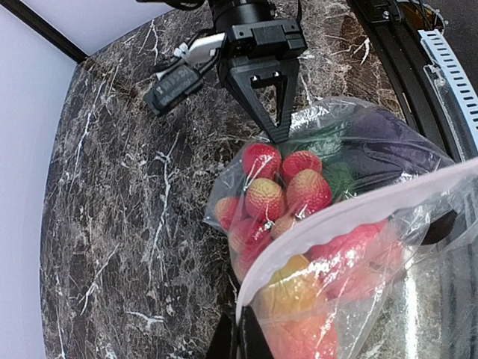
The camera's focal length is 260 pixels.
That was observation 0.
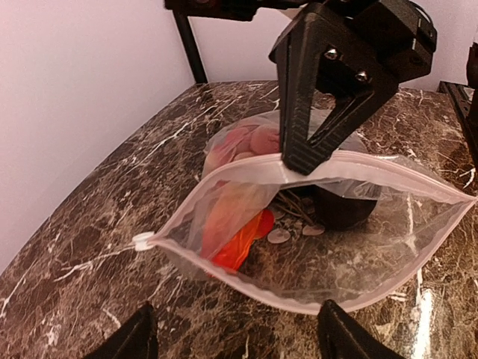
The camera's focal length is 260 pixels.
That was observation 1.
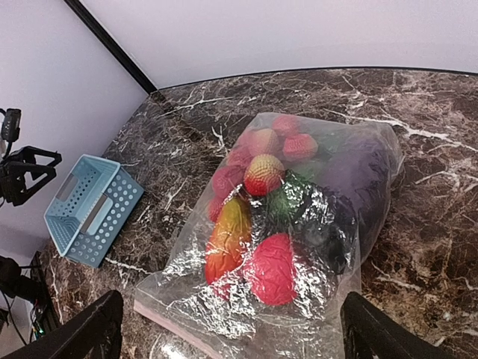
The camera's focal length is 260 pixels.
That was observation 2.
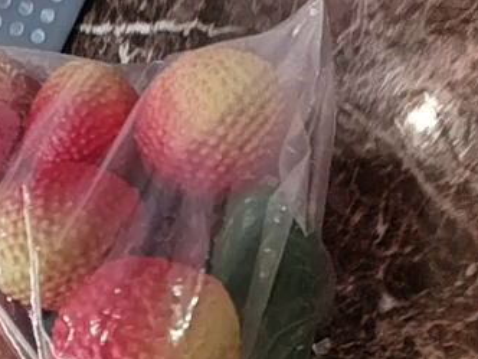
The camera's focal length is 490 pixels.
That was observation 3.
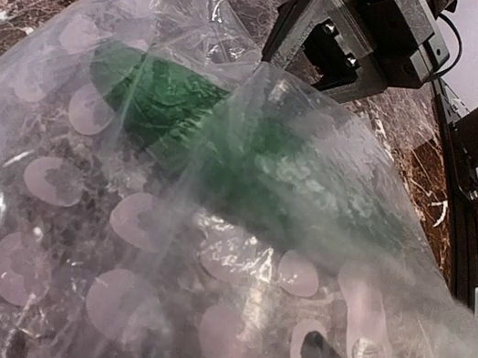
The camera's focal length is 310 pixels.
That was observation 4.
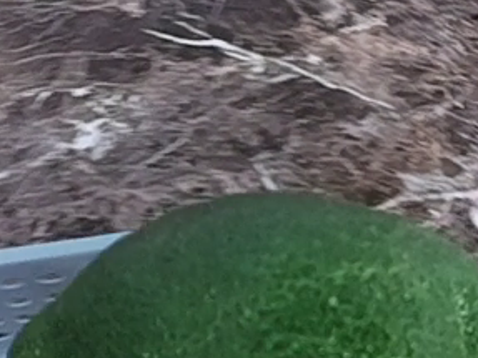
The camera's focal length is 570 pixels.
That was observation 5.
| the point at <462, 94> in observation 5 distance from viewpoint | 15 inches |
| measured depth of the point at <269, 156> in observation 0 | 9 inches |
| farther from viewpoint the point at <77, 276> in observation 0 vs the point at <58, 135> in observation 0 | The point at <58, 135> in observation 0 |
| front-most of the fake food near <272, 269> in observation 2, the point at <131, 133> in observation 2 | The fake food near <272, 269> in observation 2 |
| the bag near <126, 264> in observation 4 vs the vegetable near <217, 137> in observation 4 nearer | The bag |
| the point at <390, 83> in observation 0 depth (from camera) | 11 inches |
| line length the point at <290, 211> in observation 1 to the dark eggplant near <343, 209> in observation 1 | 3 inches |
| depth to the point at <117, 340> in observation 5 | 3 inches |
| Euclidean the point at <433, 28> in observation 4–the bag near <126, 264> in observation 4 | 7 inches |
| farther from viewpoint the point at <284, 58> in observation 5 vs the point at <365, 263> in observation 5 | The point at <284, 58> in observation 5 |
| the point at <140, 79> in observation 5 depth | 14 inches |
